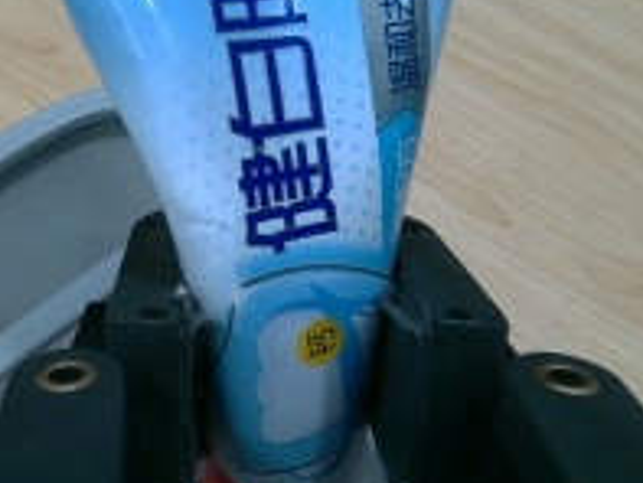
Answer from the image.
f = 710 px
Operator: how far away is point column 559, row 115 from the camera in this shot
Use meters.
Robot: 0.289 meters
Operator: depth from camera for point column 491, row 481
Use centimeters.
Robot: 7.6 centimeters
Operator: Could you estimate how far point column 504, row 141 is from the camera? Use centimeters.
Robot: 28.0 centimeters
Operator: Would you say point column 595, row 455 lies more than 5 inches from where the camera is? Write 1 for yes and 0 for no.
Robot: 0
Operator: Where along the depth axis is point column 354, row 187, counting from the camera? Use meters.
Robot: 0.078 meters
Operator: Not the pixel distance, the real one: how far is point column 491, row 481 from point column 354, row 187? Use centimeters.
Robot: 3.3 centimeters
